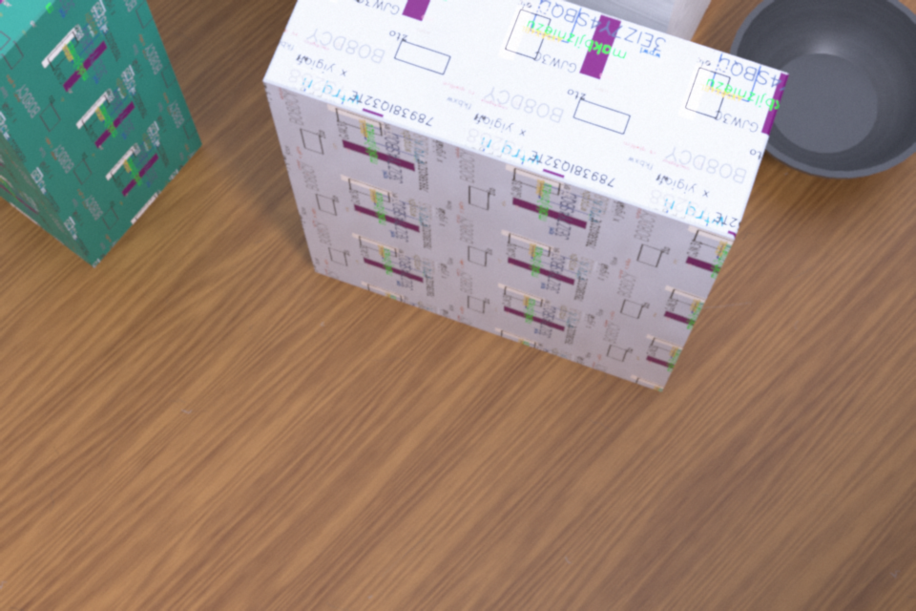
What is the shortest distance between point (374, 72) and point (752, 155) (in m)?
0.125

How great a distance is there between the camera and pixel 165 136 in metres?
0.693

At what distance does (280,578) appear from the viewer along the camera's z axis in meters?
0.676

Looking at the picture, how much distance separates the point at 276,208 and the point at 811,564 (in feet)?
0.913

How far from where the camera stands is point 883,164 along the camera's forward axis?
0.696 m

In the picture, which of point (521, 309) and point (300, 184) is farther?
point (521, 309)

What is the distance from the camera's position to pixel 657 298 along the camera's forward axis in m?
0.588

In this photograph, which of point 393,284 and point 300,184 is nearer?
point 300,184

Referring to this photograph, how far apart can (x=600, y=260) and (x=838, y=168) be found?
7.49 inches

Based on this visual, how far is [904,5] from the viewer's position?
2.357ft

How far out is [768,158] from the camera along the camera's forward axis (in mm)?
731

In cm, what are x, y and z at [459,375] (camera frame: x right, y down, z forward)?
(0.1, 3.0, 70.1)

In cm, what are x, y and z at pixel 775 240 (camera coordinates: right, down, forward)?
(14.1, -2.9, 71.9)

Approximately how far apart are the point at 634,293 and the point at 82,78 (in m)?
0.218

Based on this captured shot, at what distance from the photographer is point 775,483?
687mm

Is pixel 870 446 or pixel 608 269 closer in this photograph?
pixel 608 269

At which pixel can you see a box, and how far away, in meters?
(521, 166), 0.518 meters

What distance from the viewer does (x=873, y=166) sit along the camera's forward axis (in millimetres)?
705
